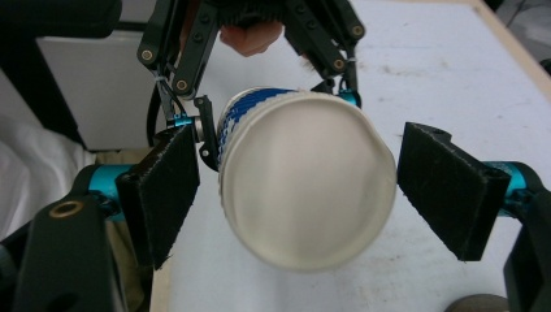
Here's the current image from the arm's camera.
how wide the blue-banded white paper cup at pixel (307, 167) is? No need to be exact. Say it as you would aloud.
sixty-two millimetres
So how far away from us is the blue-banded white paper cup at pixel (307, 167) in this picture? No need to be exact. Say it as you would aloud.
ninety-seven millimetres
